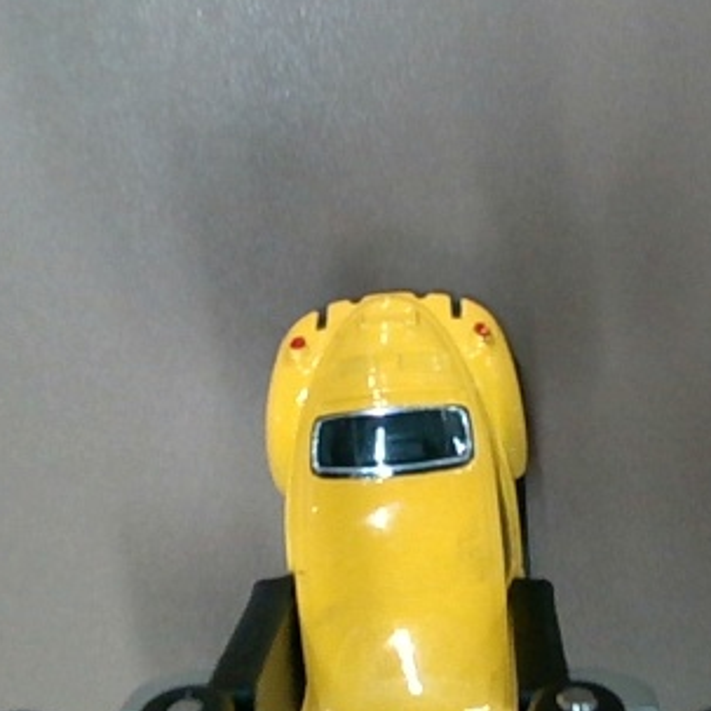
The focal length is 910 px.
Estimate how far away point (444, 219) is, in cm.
17.6
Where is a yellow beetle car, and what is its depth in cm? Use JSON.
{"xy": [395, 400], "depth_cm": 15.1}
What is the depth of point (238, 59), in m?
0.169
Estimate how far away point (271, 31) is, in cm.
16.8
